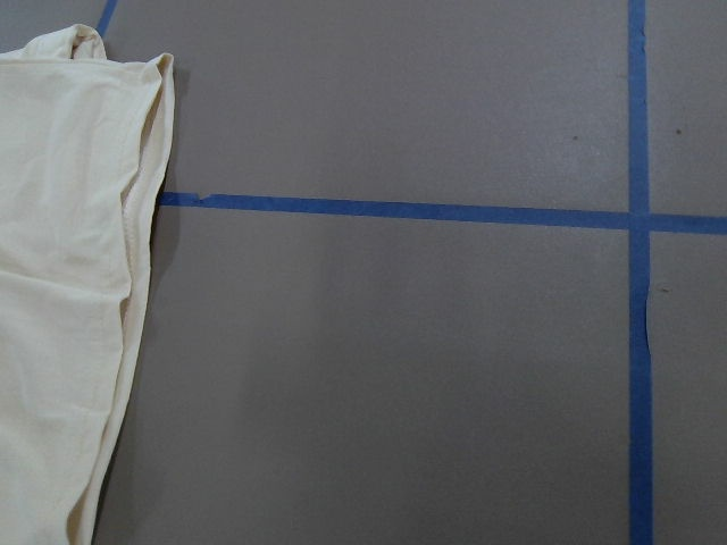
Question: The surface at 379,63 closer than the surface at 419,514?
Answer: no

Question: how far is the surface at 517,187 from the surface at 450,232 in real life
Answer: 0.046 m

Question: What's the z-distance of the surface at 450,232 from the camera?
Answer: 0.300 m

Question: What's the camera depth reading for the surface at 364,22?
Answer: 0.369 m

Question: Could you tell me how far apart the surface at 364,22 and the surface at 584,275 really are?
Answer: 0.231 m

